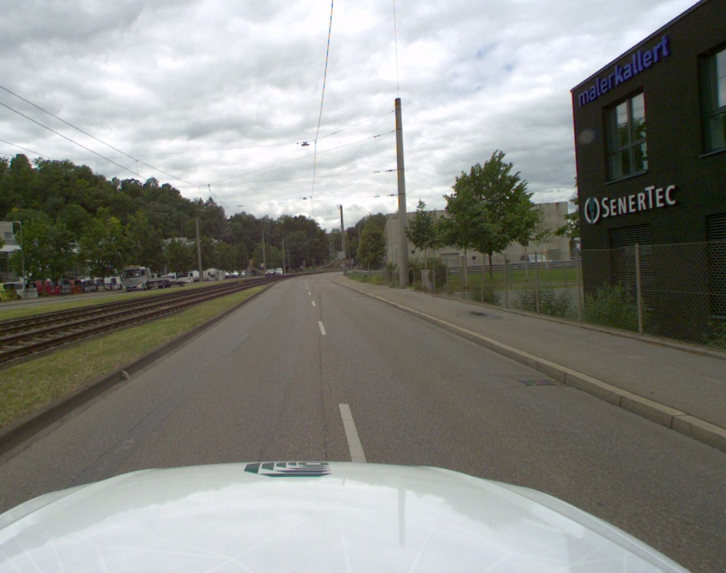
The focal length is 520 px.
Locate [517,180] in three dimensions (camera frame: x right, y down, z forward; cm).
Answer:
(1008, -711, 3696)

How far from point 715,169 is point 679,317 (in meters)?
6.47

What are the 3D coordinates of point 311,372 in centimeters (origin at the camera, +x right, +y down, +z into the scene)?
(-81, 124, 761)

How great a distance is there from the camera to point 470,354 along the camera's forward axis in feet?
30.5

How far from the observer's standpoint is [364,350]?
9.62 m

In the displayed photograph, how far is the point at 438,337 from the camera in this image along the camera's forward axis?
1148cm

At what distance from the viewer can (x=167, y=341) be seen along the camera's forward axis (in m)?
9.60

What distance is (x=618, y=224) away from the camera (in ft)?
57.2

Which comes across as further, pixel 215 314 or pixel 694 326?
pixel 215 314

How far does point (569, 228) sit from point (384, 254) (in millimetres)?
31740

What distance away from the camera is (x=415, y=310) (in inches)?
657

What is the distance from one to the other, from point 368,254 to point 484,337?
161ft

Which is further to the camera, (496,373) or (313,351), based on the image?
(313,351)

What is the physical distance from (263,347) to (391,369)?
10.2 ft

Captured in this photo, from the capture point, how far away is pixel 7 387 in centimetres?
605

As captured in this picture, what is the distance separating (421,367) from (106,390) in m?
4.50

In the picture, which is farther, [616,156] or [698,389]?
[616,156]

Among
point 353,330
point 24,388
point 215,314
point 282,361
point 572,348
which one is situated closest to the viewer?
point 24,388

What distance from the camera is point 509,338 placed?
1034cm

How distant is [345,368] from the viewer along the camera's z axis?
313 inches

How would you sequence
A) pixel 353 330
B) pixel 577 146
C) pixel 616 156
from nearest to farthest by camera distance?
pixel 353 330 < pixel 616 156 < pixel 577 146

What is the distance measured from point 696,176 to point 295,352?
11121mm

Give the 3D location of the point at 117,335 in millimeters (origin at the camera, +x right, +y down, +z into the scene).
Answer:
(-5809, 1140, 11408)
